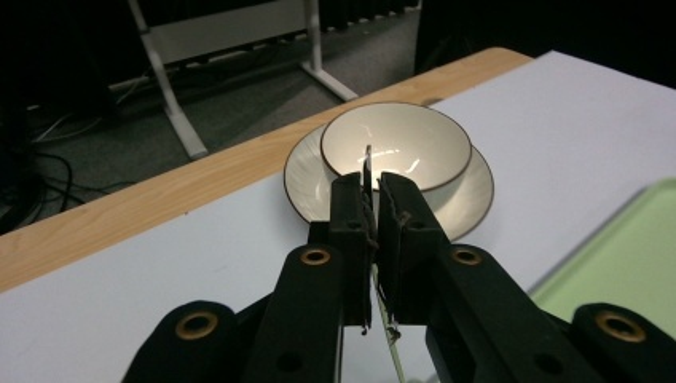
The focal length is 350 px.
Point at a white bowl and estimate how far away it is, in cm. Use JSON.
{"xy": [394, 146], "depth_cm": 31.2}
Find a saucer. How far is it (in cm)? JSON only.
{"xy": [306, 181], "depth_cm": 31.9}
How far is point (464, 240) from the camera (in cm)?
28.9
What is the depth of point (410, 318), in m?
0.084
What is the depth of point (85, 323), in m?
0.242
